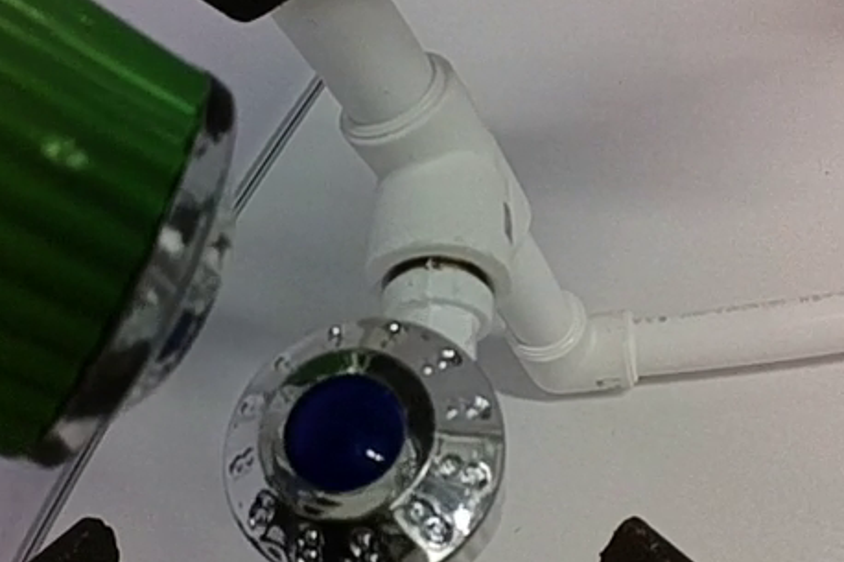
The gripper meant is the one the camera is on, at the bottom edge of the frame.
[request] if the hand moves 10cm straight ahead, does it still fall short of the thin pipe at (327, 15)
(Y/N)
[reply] N
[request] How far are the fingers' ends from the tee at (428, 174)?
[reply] 9.2cm
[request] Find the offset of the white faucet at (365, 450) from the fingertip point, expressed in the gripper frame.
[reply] 0.1cm to the left, 3.2cm up and 0.7cm back
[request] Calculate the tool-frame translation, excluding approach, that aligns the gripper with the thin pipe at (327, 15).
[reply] 0.9cm to the left and 7.4cm up
